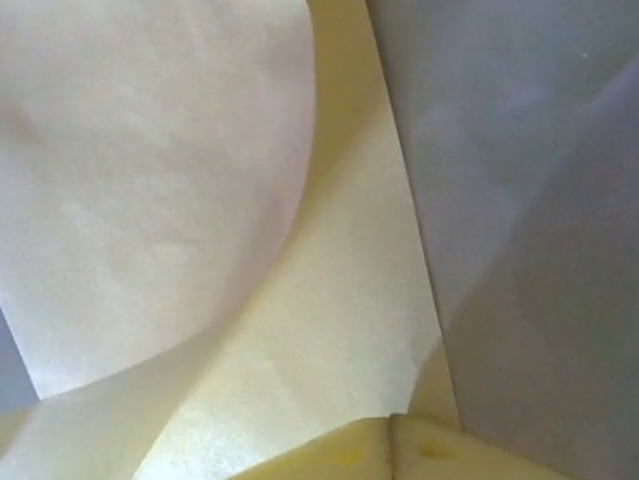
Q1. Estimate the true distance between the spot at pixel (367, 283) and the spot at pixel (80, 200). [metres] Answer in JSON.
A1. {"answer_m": 0.059}

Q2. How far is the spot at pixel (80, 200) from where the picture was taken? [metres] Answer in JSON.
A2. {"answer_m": 0.121}

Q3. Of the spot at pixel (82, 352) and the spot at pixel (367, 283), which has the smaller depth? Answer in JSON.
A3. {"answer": "spot at pixel (367, 283)"}

